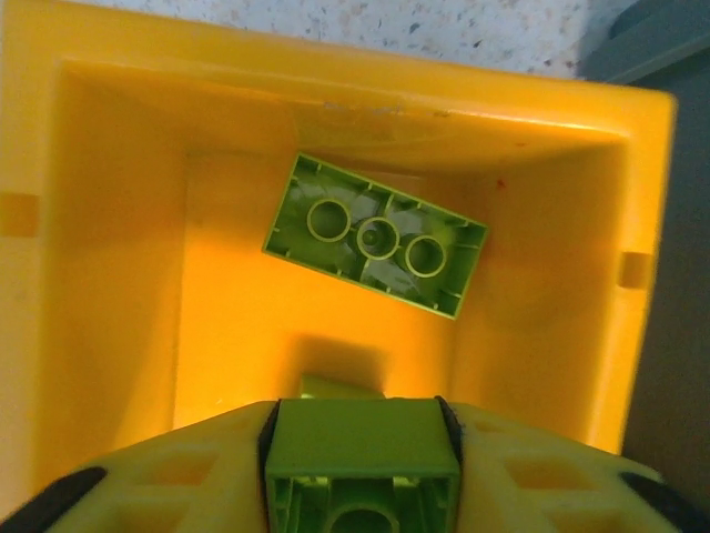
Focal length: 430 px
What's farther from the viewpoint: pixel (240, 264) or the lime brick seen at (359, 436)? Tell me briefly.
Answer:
Pixel (240, 264) is further.
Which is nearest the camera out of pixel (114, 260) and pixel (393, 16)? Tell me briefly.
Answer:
Closer: pixel (114, 260)
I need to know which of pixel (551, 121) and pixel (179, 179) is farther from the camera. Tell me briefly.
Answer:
Pixel (179, 179) is further away.
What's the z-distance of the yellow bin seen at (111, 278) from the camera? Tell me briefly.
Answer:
Around 9.2 cm.
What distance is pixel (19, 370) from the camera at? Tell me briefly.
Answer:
Close to 7.2 cm.
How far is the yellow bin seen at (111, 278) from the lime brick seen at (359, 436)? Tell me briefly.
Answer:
approx 6.2 cm
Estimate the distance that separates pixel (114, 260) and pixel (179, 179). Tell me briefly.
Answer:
My estimate is 4.7 cm.
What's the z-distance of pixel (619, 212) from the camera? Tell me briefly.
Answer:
The camera is 8.4 cm from pixel (619, 212).
